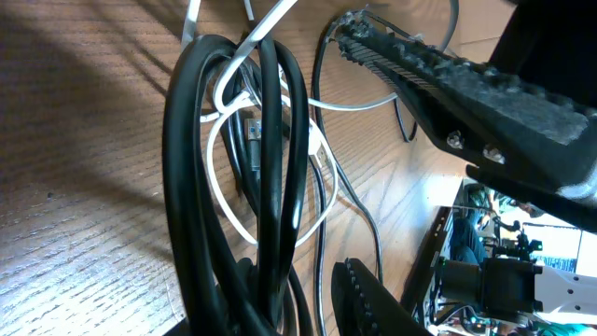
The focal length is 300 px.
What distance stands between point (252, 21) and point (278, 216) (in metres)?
0.14

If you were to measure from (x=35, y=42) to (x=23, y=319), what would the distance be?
0.301ft

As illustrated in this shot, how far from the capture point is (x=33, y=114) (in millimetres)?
100

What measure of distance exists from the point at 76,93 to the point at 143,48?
1.36 inches

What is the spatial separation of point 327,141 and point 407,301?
1.028 feet

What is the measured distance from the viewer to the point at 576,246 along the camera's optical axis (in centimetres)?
238.5

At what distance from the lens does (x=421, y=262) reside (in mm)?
500

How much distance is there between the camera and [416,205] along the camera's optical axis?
500 mm

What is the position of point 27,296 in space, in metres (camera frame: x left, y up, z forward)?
(0.091, -0.042, 0.099)

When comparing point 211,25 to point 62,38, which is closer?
point 62,38

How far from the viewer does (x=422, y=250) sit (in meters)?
0.53

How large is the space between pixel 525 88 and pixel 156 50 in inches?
5.46

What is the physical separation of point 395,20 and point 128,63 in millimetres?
372

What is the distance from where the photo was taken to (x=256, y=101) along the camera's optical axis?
0.16m

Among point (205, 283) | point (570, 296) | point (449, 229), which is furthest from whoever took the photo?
point (449, 229)

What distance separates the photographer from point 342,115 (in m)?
0.28

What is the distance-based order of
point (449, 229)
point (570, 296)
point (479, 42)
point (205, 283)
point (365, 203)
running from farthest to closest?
point (479, 42) → point (449, 229) → point (570, 296) → point (365, 203) → point (205, 283)

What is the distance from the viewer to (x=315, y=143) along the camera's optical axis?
23.7 centimetres

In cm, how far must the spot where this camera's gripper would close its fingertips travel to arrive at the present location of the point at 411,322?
4.3

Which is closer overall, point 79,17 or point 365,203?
point 79,17

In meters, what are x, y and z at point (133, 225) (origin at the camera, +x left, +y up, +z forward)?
(0.071, -0.024, 0.127)

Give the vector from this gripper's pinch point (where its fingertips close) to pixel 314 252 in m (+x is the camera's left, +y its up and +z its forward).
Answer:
(-0.012, -0.034, 0.149)

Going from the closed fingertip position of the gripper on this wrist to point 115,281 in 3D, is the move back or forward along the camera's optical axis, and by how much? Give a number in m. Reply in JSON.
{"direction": "forward", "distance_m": 0.026}

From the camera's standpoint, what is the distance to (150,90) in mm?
132

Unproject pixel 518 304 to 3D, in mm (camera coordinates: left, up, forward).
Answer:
(-291, -182, 401)

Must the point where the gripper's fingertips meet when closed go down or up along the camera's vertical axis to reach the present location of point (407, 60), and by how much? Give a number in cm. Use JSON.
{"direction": "up", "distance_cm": 6.3}

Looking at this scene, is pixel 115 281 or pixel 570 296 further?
pixel 570 296
